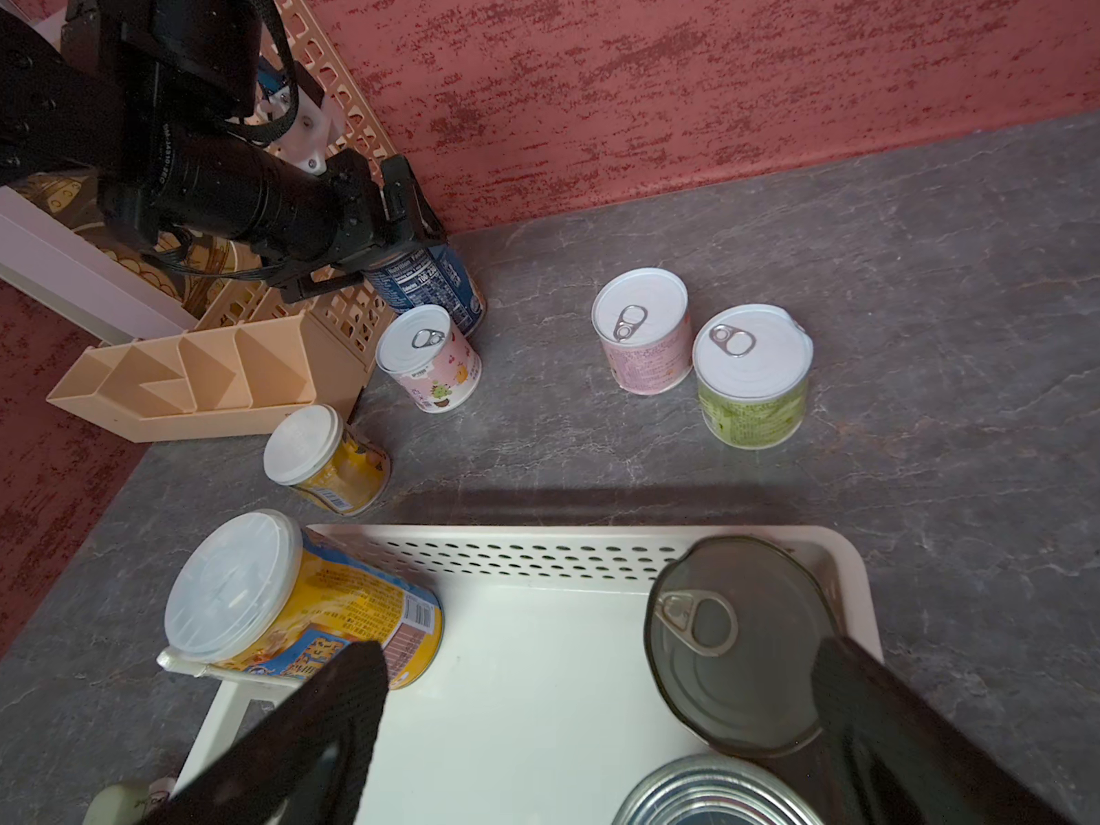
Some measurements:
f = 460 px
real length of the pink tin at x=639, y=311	95 mm.
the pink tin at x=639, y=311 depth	358 mm.
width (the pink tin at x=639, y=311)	67 mm.
